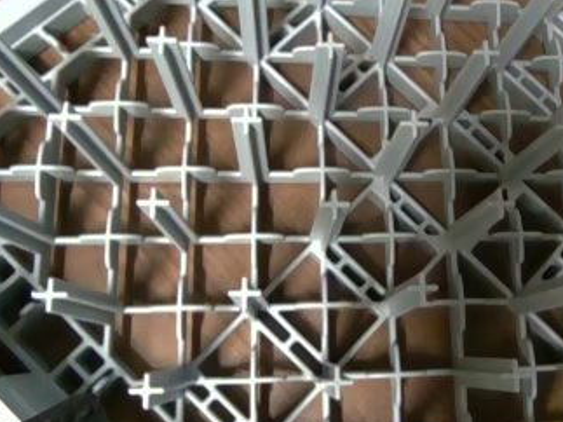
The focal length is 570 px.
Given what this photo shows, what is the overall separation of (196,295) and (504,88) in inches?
8.95

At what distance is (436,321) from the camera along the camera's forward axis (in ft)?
1.037

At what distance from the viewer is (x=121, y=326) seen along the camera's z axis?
1.040 feet

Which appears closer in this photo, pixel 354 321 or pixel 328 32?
pixel 354 321

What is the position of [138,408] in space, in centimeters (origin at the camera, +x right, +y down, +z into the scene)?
(-7.4, 10.4, 30.5)

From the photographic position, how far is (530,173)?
1.070 ft

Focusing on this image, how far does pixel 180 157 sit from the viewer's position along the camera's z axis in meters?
0.343

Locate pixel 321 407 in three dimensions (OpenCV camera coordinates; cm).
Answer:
(2.2, 10.5, 30.0)

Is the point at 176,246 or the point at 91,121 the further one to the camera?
the point at 91,121

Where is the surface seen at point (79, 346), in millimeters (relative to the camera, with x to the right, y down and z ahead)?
(-102, 70, 304)

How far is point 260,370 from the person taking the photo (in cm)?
30.6

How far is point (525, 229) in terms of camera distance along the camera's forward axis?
326mm

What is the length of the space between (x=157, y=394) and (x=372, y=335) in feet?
0.401

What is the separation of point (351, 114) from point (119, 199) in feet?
0.465

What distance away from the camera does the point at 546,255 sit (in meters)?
0.319

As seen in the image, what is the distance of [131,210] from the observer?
1.098ft

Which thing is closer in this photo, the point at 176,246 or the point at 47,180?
the point at 176,246

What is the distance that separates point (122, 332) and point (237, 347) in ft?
0.205

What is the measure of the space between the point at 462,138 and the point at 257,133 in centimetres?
13.0

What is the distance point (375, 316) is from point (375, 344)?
1.5 centimetres

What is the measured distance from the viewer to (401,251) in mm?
325
